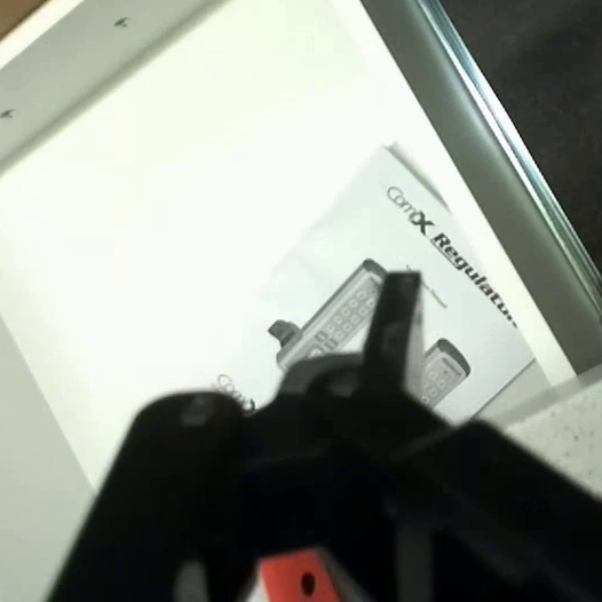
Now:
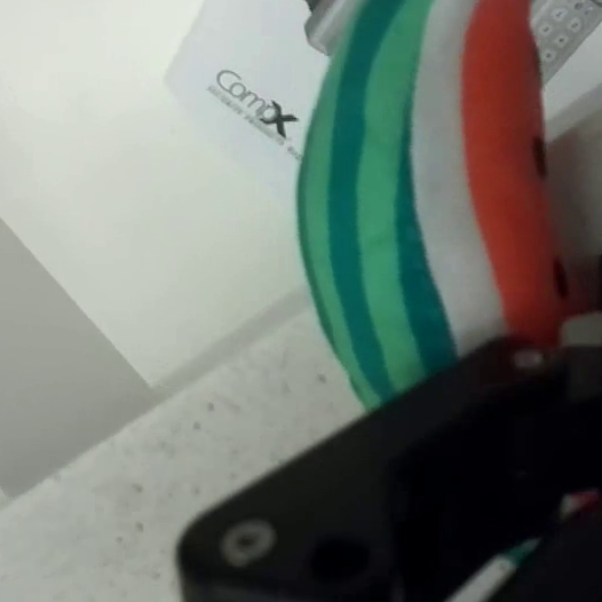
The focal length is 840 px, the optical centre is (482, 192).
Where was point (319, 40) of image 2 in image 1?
[285, 366]
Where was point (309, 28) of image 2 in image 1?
[279, 357]
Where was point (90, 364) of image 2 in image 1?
hidden
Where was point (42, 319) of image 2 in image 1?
[77, 527]
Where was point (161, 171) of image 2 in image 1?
hidden
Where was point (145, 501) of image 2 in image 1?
out of view
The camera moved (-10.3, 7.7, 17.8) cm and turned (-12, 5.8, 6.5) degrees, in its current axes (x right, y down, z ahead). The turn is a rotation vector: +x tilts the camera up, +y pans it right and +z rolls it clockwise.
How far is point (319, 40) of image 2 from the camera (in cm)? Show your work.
Match in image 1: (285, 366)
Lens distortion: small
Without the rotation = (285, 366) rotated by (12, -5.8, -6.5) degrees = (210, 216)
Disparity in y = 216 - 40 = 176 px
Pixels from centre = 216 - 192 = 24 px
Depth = (focal length · move down - pixels from centre · move ahead) / disparity = (840 · 7.7 - 24 · 17.8) / 176 = (6468 - 427.2) / 176 = 6040.8 / 176 = 34.3 cm
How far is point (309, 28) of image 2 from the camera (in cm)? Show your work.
Match in image 1: (279, 357)
Lens distortion: small
Without the rotation = (279, 357) rotated by (12, -5.8, -6.5) degrees = (202, 208)
Disparity in y = 208 - 28 = 180 px
Pixels from centre = 208 - 192 = 16 px
Depth = (focal length · move down - pixels from centre · move ahead) / disparity = (840 · 7.7 - 16 · 17.8) / 180 = (6468 - 284.8) / 180 = 6183.2 / 180 = 34.4 cm
